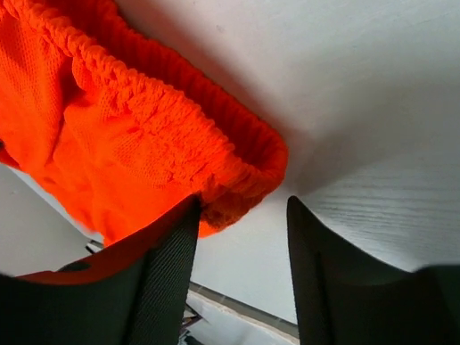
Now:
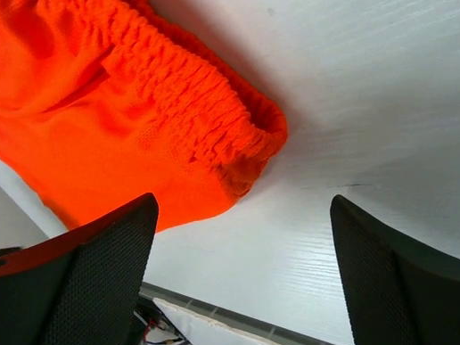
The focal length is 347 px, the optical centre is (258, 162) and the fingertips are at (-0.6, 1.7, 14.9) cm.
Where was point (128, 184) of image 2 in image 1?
[112, 193]
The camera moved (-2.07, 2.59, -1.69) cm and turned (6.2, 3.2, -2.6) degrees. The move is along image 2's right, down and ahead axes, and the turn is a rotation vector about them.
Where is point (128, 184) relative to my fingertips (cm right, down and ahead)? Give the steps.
Match in image 1: (112, 193)
Lens distortion: small
Without the rotation = (112, 193) rotated by (-6.2, -3.2, 2.6) degrees = (84, 225)
Shift in x = 84 - 128 = -44 px
Pixels from centre = 84 - 258 = -174 px
Depth = (focal length × move right - pixels from centre × move ahead) / shift = (347 × (-2.07) - (-174) × (-1.69)) / (-44) = (-718.29 - 294.06) / (-44) = -1012.35 / (-44) = 23.0 cm
Right of the camera = (x - centre x) × depth / focal length = (128 - 258) × 23.0 / 347 = -8.6 cm
Down from the camera = (y - centre y) × depth / focal length = (184 - 162) × 23.0 / 347 = 1.5 cm
From the fingertips = (right, down, depth) - fingertips = (-8.6, 1.5, 23.0) - (-0.6, 1.7, 14.9) = (-8.0, -0.2, 8.1) cm
If I closed now, would that point be between the fingertips? no
